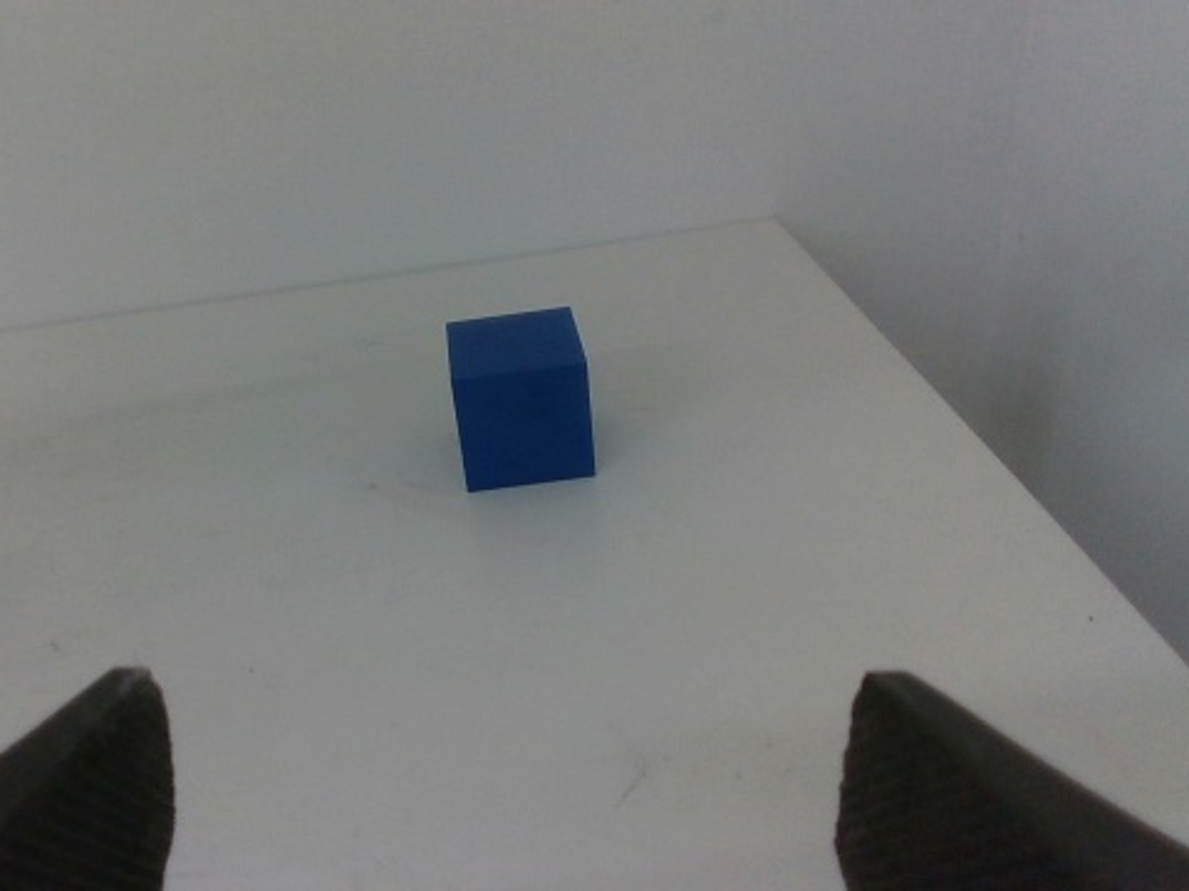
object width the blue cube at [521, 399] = 5.0 centimeters
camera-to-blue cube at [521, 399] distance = 41.4 centimeters
